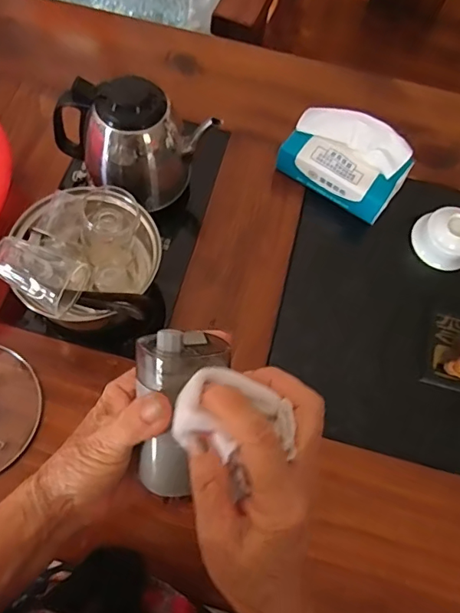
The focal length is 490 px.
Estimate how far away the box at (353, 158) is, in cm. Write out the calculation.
Edges: (295, 125), (400, 187)
True span ~ 16.2 cm
Apparent span = sqrt((400 - 295)**2 + (187 - 125)**2) = 122 px
Distance from the camera = focal length * true span / apparent span = 490 * 16.2 / 122 = 65.1 cm
